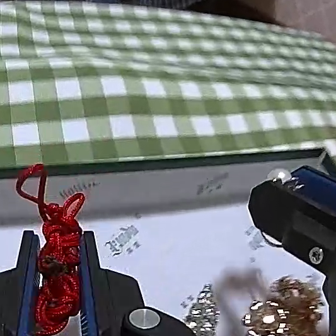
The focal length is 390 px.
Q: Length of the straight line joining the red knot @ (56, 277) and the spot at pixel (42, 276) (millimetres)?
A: 4 mm.
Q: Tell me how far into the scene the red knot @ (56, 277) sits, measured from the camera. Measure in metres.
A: 0.108 m.
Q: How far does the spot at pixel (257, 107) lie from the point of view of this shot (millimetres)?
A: 284 mm.
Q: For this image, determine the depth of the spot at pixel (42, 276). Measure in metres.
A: 0.107 m.
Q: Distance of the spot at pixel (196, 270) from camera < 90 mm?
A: No.
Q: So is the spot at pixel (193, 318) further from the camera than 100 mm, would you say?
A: Yes.
